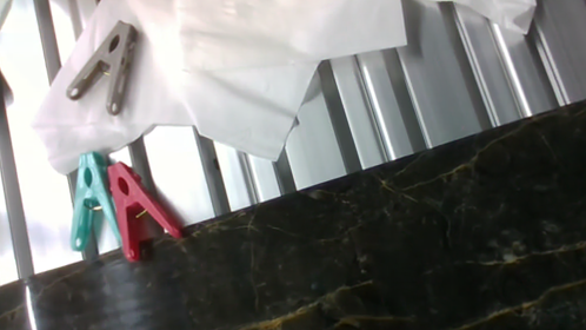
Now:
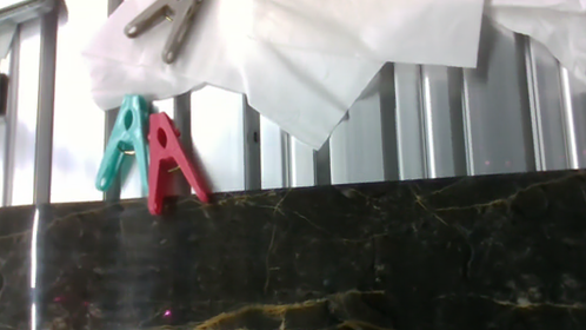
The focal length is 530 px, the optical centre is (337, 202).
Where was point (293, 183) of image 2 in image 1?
[260, 198]
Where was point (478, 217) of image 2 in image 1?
[445, 186]
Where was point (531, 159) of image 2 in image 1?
[484, 118]
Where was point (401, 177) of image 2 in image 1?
[363, 166]
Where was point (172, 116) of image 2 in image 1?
[130, 163]
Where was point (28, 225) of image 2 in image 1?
[18, 300]
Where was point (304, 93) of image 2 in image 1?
[250, 110]
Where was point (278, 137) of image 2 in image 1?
[236, 158]
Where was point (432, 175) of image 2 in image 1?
[392, 157]
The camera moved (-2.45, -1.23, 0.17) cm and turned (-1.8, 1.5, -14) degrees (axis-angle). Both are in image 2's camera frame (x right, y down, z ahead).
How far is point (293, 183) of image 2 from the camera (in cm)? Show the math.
In image 1: (260, 198)
Lens distortion: small
With the camera's turn undone = (260, 198) rotated by (1.8, -1.5, 14) degrees = (251, 161)
Disparity in x = 251 - 293 = -42 px
Pixels from centre = 251 - 337 = -86 px
Depth = (focal length · move right - pixels from centre · move ahead) / disparity = (530 · (-2.45) - (-86) · 0.17) / (-42) = (-1298.5 - (-14.62)) / (-42) = -1283.88 / (-42) = 30.6 cm
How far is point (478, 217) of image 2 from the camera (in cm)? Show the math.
In image 1: (445, 186)
Lens distortion: small
With the camera's turn undone = (445, 186) rotated by (1.8, -1.5, 14) degrees = (433, 194)
Disparity in x = 433 - 478 = -45 px
Pixels from centre = 433 - 337 = 96 px
Depth = (focal length · move right - pixels from centre · move ahead) / disparity = (530 · (-2.45) - 96 · 0.17) / (-45) = (-1298.5 - 16.32) / (-45) = -1314.82 / (-45) = 29.2 cm
